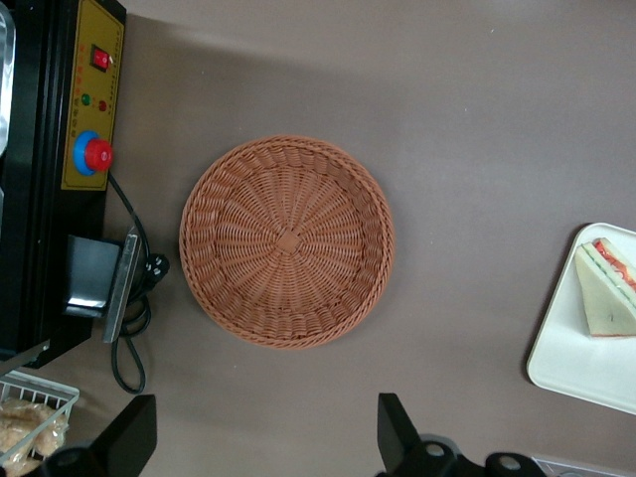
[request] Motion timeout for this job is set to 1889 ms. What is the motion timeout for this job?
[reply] 1889 ms
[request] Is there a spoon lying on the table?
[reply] No, none is visible.
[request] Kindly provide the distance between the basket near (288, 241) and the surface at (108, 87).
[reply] 0.319 m
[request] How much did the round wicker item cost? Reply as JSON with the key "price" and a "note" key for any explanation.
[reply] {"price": null, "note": "The photo does not show what it cost, so I can't tell."}
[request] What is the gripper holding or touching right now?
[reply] Nothing that can be seen.
